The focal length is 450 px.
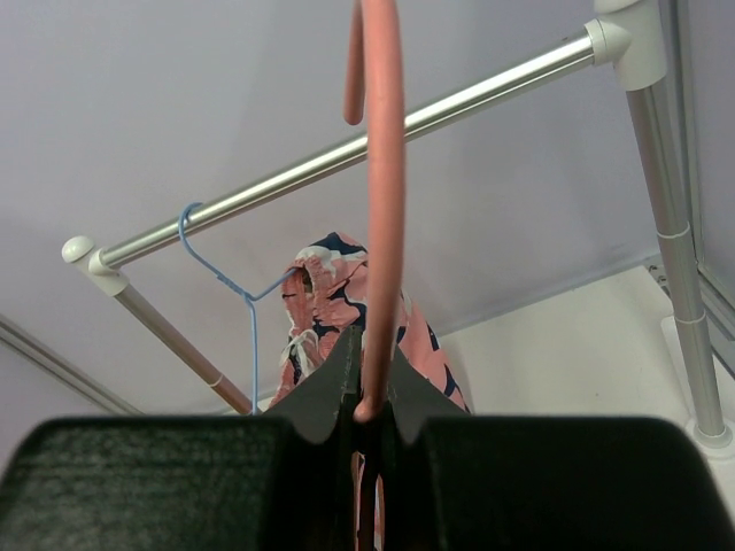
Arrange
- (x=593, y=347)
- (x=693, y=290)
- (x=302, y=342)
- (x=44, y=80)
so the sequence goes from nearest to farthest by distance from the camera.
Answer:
1. (x=693, y=290)
2. (x=302, y=342)
3. (x=44, y=80)
4. (x=593, y=347)

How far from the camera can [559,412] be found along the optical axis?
649 millimetres

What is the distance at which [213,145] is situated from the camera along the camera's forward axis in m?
0.644

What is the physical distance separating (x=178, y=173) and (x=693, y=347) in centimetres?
67.9

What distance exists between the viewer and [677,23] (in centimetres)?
53.3

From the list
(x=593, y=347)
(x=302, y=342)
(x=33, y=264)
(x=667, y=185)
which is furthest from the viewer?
(x=33, y=264)

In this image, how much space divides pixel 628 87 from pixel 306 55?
0.425 meters

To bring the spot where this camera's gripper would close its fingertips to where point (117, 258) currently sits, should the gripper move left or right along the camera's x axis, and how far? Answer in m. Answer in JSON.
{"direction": "left", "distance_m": 0.233}

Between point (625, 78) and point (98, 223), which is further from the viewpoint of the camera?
point (98, 223)

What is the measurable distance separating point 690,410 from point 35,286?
3.450 ft

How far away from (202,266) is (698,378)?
716 mm

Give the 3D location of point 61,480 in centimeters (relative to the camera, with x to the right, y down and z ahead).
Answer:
(-2.2, 1.4, 3.1)

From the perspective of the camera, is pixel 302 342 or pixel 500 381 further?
pixel 500 381

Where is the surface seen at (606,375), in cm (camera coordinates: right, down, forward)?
(34.4, 14.0, 65.5)

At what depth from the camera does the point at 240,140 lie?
25.24 inches

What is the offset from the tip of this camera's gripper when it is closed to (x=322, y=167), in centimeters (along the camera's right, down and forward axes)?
(-3.5, -10.3, 18.1)

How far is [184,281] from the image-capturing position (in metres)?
0.803

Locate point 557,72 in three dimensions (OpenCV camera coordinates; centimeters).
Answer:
(11.1, -12.4, 26.7)

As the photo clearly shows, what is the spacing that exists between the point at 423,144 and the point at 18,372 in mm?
881

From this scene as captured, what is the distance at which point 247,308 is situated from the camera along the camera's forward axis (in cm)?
84.3

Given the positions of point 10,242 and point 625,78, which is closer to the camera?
point 625,78

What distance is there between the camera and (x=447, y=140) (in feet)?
2.116

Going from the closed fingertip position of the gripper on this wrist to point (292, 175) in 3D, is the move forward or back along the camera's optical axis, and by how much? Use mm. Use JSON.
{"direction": "forward", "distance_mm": 190}

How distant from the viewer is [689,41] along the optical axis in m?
0.537

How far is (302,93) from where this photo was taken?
23.71 inches

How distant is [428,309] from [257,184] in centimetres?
55.1

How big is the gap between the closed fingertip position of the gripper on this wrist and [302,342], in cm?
33.2
